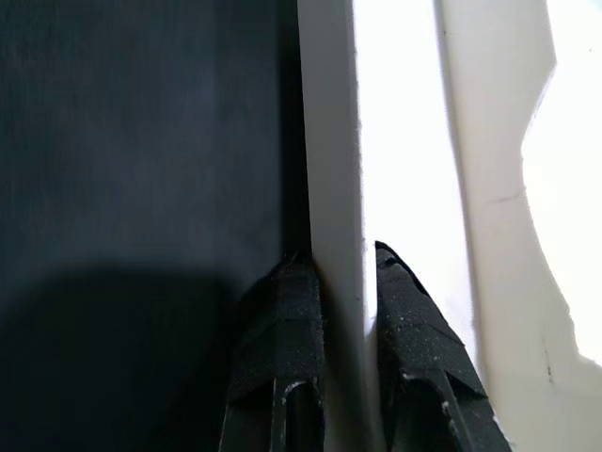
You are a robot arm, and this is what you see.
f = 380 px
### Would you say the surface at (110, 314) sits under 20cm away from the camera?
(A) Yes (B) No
(A)

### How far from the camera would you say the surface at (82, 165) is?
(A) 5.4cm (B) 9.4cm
(B)

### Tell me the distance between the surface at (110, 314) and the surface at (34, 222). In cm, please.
2.7cm.

